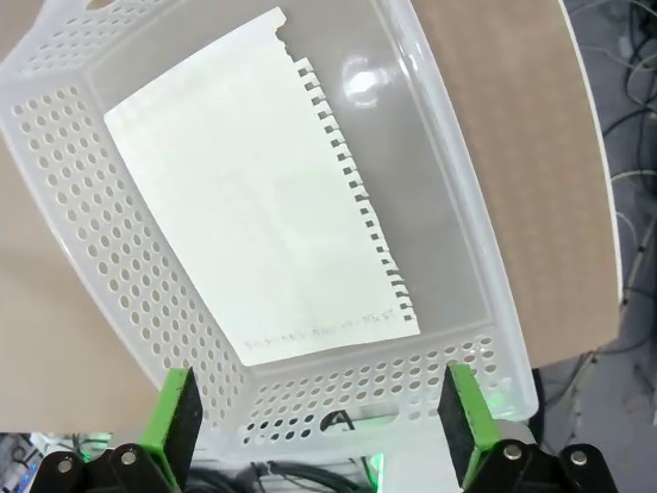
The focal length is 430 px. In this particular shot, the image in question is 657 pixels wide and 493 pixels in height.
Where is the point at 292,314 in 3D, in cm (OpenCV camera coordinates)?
(-2.5, 4.7, 29.3)

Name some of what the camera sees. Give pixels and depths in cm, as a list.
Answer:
- white perforated basket [49,197]: 20.3 cm

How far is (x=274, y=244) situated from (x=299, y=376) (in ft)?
0.349

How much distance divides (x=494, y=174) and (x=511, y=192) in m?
0.015

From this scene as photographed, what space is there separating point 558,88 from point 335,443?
9.46 inches

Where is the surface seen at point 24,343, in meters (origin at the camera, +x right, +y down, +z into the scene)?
(-0.337, 0.106, 0.388)

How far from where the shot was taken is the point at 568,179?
22.0 centimetres

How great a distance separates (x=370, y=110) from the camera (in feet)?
0.734

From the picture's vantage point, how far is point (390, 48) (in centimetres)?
20.7

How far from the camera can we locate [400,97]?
0.218 meters

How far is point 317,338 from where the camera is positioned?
0.980 ft

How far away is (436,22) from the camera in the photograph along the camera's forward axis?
0.646 feet

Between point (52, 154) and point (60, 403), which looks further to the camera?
point (60, 403)

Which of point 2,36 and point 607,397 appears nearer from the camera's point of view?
point 2,36

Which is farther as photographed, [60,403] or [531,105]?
[60,403]

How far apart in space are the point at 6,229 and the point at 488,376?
15.93 inches

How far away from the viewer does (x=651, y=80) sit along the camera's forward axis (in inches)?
34.97

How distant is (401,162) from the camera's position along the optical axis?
9.22 inches
